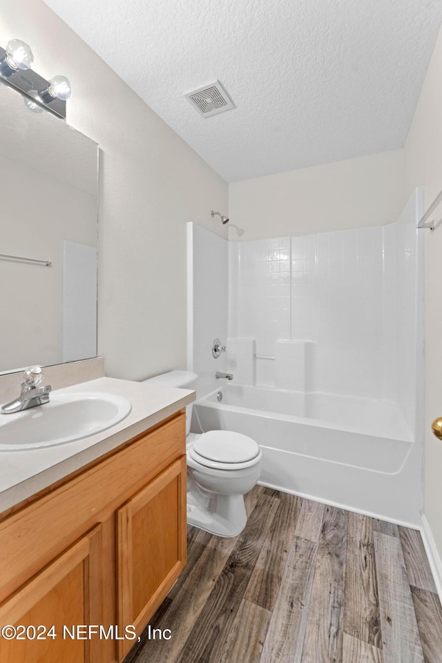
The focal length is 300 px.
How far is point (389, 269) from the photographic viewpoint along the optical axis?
2363 millimetres

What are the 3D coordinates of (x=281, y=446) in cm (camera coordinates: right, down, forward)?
(40, 76, 194)

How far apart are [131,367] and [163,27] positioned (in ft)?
5.45

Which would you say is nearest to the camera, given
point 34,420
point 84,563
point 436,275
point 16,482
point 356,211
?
point 16,482

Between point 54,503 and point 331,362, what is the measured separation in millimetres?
2345

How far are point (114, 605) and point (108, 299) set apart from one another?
1234 millimetres

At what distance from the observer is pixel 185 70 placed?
5.10ft

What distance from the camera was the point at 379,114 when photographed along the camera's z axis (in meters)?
1.90

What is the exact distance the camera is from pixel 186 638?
1062 mm

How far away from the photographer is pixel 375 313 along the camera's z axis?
2.42m

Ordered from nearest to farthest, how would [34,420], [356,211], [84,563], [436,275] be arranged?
[84,563] < [34,420] < [436,275] < [356,211]

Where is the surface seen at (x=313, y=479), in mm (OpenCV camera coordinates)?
(579, 924, 1843)

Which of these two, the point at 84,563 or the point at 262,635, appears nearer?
the point at 84,563

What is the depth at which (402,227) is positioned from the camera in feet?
7.00

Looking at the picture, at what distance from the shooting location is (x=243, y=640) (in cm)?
106

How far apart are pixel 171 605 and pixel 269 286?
7.63ft

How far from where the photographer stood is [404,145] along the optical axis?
2.23 metres

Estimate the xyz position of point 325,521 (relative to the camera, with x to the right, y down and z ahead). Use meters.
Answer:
(0.59, 1.07, 1.66)

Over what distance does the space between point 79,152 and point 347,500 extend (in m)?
2.36

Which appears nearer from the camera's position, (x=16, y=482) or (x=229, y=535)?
(x=16, y=482)

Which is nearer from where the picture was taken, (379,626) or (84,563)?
(84,563)

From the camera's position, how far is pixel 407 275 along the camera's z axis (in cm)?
201

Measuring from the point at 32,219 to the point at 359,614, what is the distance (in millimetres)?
2018
